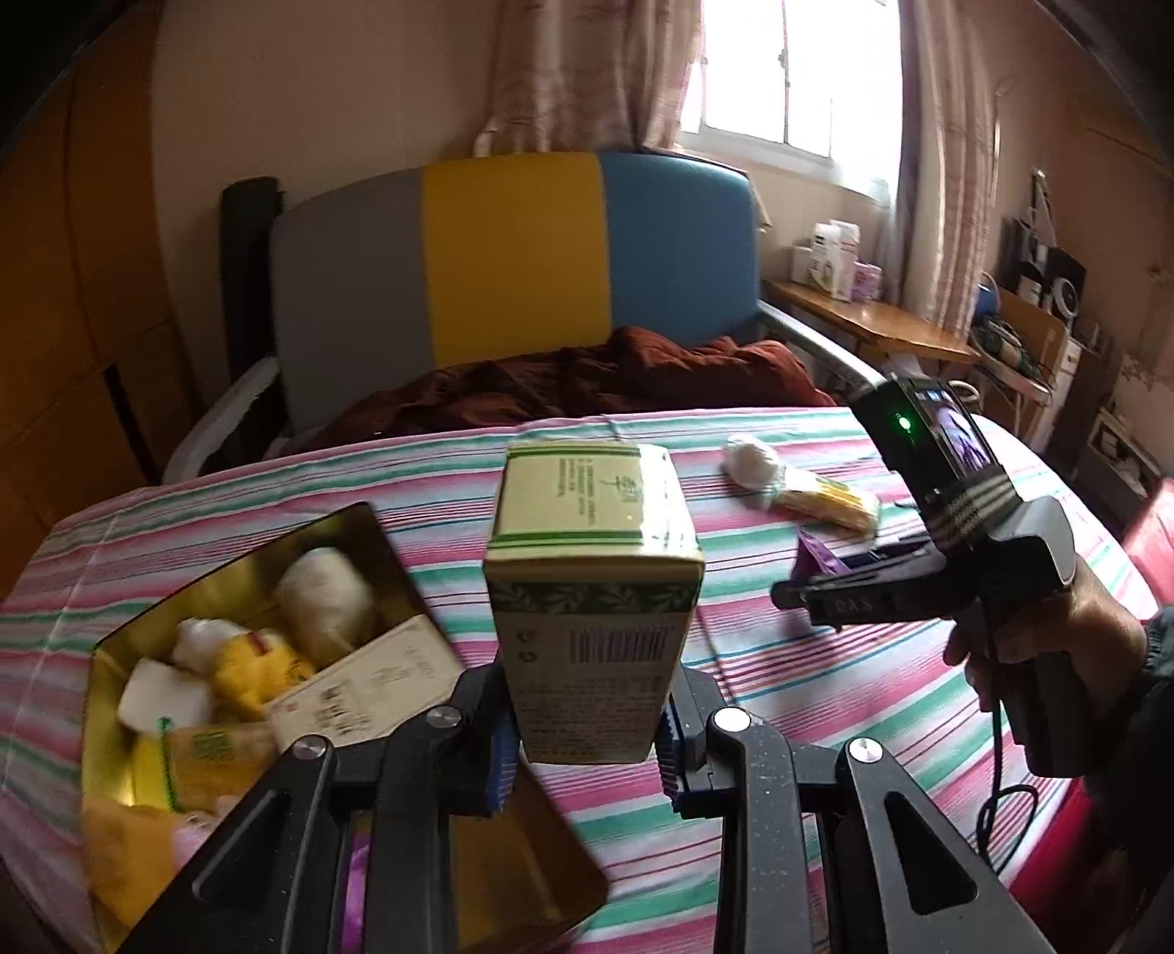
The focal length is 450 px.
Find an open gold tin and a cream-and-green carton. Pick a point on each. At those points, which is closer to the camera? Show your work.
Open gold tin: pixel (367, 528), depth ≈ 28.7 cm
Cream-and-green carton: pixel (592, 585), depth ≈ 6.2 cm
Comparison: 6.2 < 28.7
Closer: cream-and-green carton
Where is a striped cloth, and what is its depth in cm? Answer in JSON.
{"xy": [734, 660], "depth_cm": 25.3}
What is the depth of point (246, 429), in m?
0.848
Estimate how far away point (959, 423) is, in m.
0.151
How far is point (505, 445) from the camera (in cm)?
44.2
